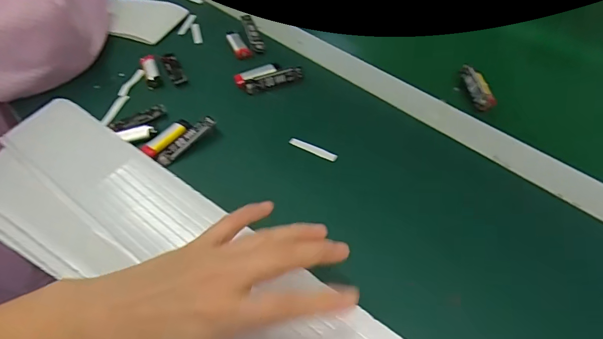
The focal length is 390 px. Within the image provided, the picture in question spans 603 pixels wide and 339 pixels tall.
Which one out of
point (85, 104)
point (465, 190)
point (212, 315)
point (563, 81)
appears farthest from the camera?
point (563, 81)

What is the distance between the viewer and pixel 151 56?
19.09 inches

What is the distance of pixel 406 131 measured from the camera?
0.420 metres

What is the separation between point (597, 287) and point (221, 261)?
280mm

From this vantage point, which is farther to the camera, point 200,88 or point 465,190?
point 200,88

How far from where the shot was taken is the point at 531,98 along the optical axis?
0.801 metres

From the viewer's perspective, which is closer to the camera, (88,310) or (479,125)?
(88,310)

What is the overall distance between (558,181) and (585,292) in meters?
0.094

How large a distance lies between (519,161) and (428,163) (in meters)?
0.082

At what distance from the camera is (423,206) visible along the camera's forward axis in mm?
402

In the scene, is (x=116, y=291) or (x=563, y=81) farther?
(x=563, y=81)

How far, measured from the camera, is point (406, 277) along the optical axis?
0.392m

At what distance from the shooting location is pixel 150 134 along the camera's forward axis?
1.323ft

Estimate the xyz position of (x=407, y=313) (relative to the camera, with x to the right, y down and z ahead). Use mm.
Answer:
(103, 140, 377)

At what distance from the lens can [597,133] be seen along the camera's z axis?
0.695 meters

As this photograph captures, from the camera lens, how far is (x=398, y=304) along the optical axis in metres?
0.384

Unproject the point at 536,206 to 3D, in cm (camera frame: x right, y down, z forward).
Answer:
(20.2, 3.1, 33.6)

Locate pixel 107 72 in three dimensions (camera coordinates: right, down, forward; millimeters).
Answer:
(-238, -119, 479)

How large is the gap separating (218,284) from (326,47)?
0.374 meters

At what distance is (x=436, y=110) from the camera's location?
0.416 m

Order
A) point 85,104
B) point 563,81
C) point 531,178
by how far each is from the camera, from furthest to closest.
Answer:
1. point 563,81
2. point 85,104
3. point 531,178

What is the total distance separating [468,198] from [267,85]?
0.242m

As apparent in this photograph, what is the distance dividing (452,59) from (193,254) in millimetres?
857
